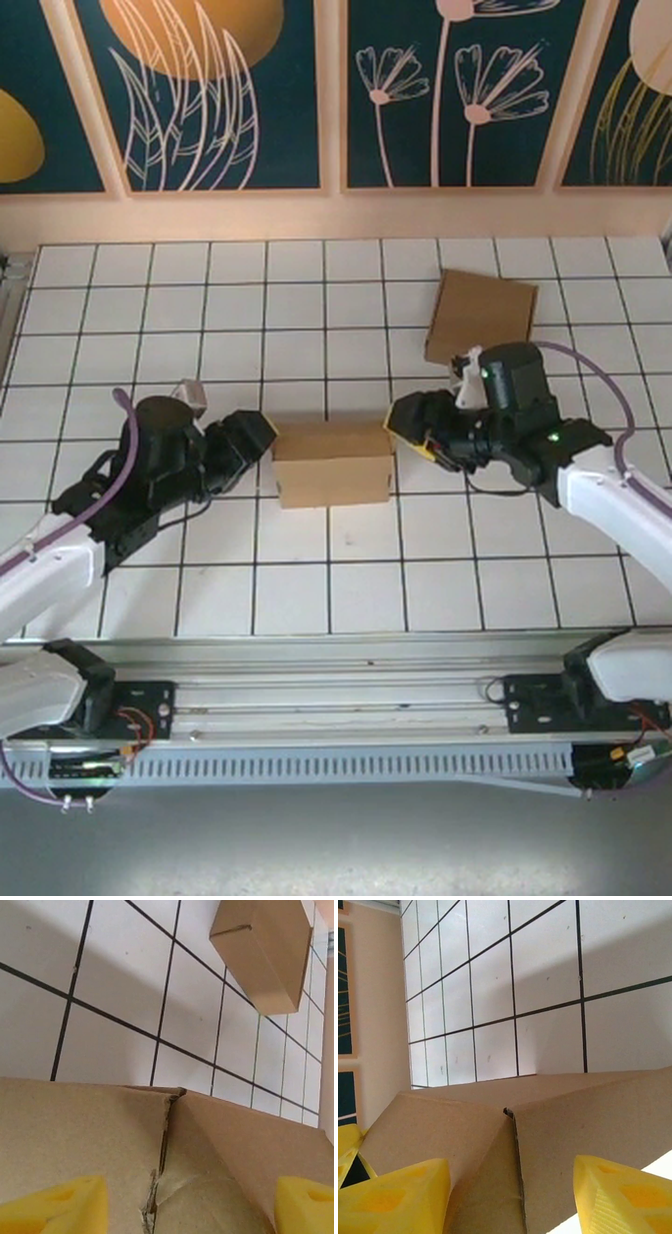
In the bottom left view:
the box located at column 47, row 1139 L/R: Left.
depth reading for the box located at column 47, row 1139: 14.0 cm.
